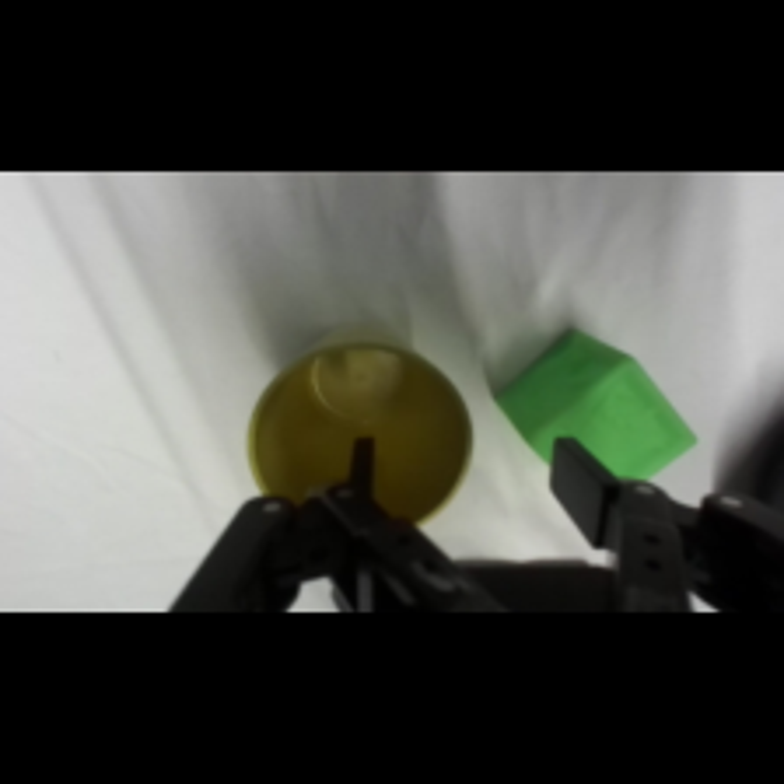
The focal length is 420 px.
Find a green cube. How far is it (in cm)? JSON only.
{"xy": [596, 407], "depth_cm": 17.9}
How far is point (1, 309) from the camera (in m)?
0.20
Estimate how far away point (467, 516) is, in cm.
25.4
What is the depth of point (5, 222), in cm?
18.9
